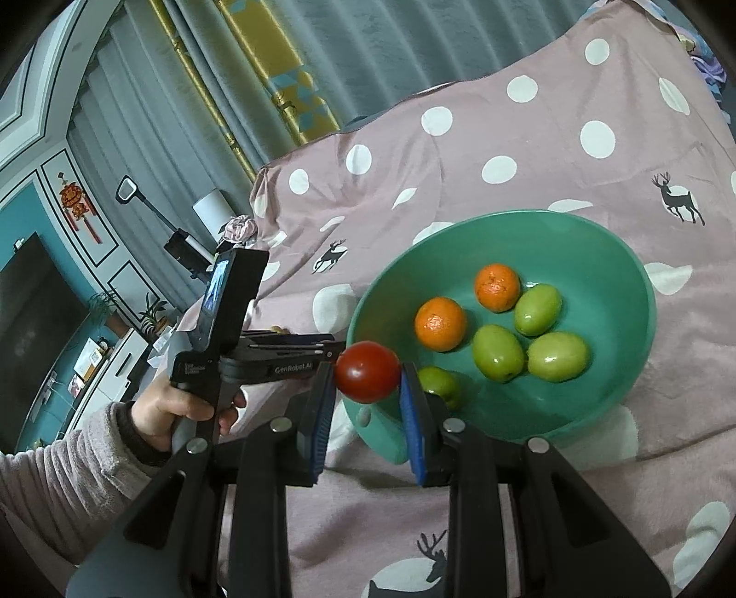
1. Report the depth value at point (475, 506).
around 1.8 inches
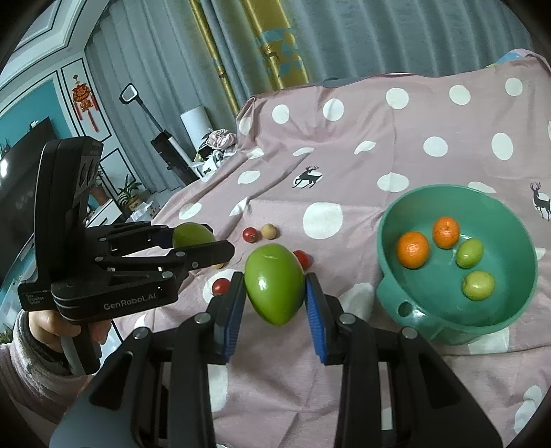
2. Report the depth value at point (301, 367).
around 6.7 inches
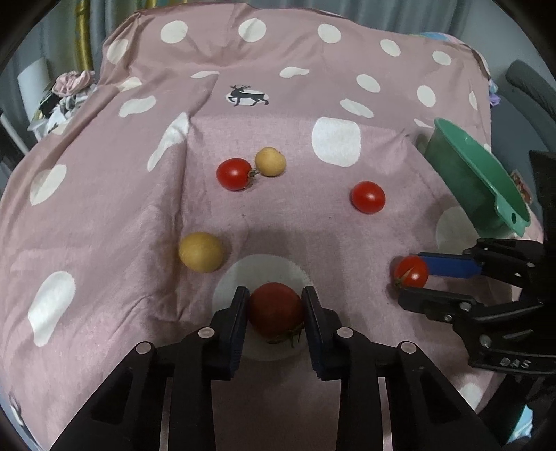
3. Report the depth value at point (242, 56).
around 14.5 inches
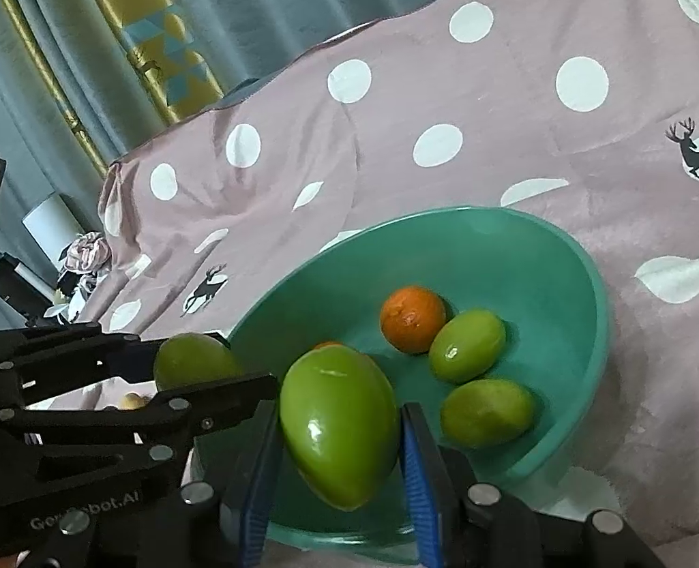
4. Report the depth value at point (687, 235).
around 9.2 inches
